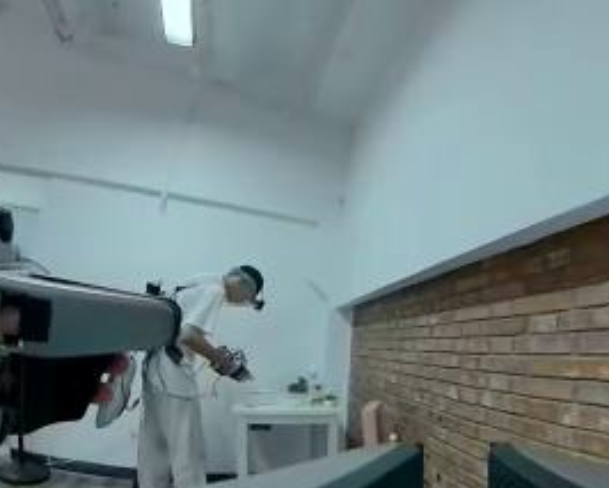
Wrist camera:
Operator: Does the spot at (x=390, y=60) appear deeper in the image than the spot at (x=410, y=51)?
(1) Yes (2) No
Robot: 1
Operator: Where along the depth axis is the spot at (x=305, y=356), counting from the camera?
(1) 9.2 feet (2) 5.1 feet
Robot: 1
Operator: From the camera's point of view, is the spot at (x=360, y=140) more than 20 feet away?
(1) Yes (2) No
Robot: 2
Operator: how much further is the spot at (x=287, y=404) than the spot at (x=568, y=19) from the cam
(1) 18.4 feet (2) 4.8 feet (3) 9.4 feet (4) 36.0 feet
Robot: 2
